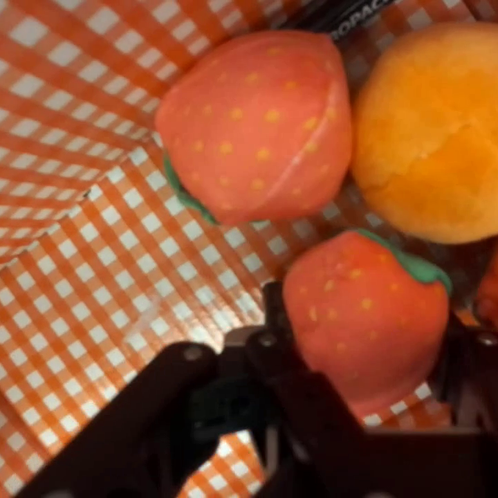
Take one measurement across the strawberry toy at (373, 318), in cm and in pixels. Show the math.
Real size ≈ 4.6 cm
Opposite edges: (307, 251), (429, 374)
Apparent size = sqrt((429 - 307)^2 + (374 - 251)^2) = 173 px
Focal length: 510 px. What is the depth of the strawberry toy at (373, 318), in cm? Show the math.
Depth = focal length * real size / apparent size = 510 * 4.6 / 173 = 13.6 cm
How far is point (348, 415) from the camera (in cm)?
9.2
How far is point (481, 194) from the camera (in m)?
0.119
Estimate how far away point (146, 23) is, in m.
0.113
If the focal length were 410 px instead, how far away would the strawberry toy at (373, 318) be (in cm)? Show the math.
Depth = focal length * real size / apparent size = 410 * 4.6 / 173 = 10.9 cm
